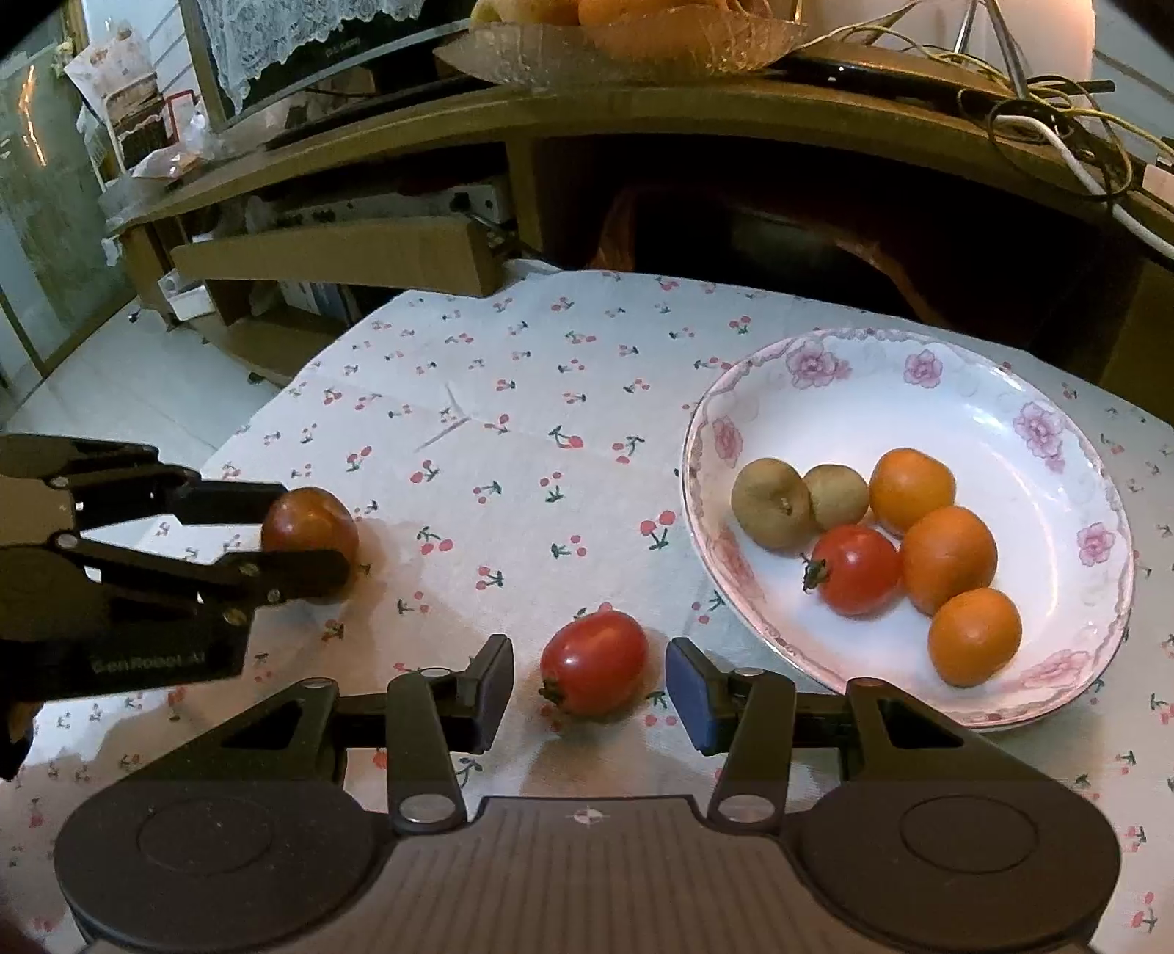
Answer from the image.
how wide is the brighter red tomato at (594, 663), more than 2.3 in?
No
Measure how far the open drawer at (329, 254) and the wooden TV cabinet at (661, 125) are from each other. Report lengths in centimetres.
27 cm
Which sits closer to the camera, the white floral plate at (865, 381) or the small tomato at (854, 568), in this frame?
The small tomato
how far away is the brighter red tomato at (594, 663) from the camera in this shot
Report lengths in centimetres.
13 cm
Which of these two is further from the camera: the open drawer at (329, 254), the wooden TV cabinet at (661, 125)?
The open drawer
